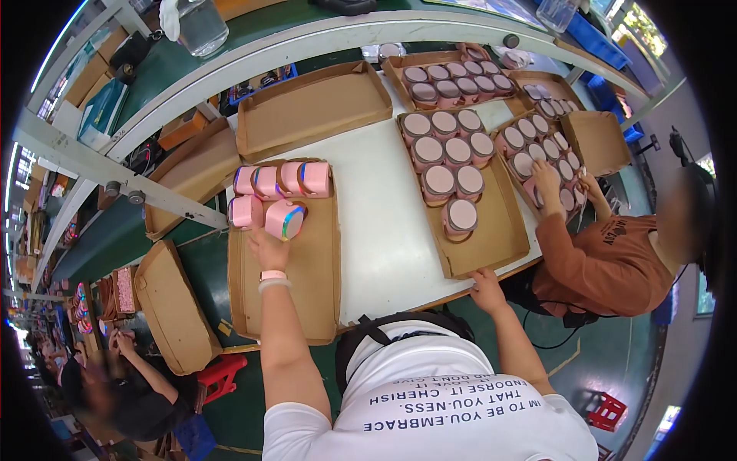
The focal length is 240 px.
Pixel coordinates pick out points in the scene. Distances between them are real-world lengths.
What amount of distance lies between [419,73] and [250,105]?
62.5 cm

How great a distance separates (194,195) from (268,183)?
0.280m

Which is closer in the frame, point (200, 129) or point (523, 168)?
point (523, 168)

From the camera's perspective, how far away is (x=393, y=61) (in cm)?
69.7

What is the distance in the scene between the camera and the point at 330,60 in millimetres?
804

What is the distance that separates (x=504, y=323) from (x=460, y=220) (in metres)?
0.288

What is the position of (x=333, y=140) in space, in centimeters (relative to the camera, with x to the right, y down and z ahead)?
(-8.3, -30.1, 68.0)

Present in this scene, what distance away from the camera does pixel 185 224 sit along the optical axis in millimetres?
658

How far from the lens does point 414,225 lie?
0.661m

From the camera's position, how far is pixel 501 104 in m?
0.704

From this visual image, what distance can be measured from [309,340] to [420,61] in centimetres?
104.3

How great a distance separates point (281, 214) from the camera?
22.27 inches

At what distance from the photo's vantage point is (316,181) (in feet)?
1.977

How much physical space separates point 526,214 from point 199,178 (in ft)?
3.549

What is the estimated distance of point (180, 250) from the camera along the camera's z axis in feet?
2.241

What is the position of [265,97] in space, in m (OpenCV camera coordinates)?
(-0.367, -0.540, 0.740)

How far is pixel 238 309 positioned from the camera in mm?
602

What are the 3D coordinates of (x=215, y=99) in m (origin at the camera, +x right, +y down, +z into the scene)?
(-0.620, -0.593, 0.740)

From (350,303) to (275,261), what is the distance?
25.1 cm
